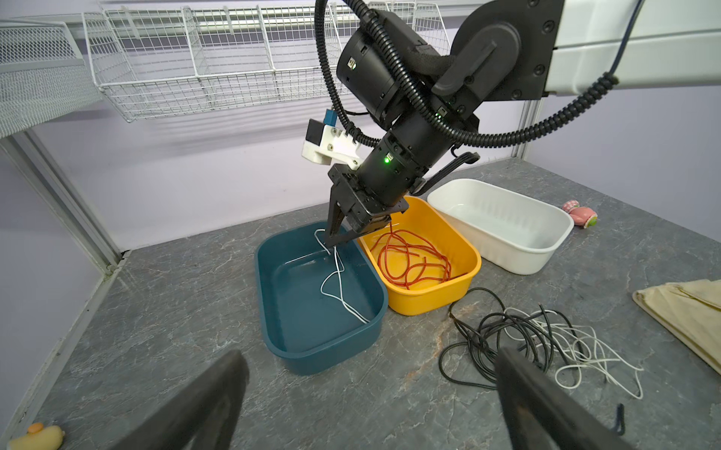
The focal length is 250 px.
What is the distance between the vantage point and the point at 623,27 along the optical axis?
0.490 ft

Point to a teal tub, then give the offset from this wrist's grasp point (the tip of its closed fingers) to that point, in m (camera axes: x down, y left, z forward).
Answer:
[320, 362], offset (0.110, 0.054, 0.213)

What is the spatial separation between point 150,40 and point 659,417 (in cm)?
87.1

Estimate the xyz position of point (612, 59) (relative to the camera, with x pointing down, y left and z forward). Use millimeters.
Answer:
(-94, -153, 156)

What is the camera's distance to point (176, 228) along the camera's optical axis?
0.61 m

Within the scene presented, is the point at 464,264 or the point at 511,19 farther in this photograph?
the point at 464,264

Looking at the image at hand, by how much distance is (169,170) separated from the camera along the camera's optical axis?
555 millimetres

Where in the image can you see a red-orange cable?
(409, 257)

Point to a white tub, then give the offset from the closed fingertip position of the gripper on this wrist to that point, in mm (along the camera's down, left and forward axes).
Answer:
[519,253], offset (-2, -250, 317)

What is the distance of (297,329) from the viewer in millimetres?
378

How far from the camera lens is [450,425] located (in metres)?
0.28

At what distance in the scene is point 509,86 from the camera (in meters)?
0.18

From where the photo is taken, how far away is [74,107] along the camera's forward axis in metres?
0.36

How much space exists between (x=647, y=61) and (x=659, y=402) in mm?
350

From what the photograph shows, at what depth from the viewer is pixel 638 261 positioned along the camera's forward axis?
1.486 ft

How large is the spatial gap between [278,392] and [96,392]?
0.24 metres

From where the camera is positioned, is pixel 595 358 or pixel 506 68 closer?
pixel 506 68

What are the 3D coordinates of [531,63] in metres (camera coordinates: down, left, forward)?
(-0.099, -0.112, 0.170)

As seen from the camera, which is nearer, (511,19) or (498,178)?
(511,19)

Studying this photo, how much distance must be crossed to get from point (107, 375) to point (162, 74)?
0.47 m

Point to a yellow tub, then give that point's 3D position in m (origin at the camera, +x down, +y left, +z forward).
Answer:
(433, 300), at (0.107, -0.100, 0.369)
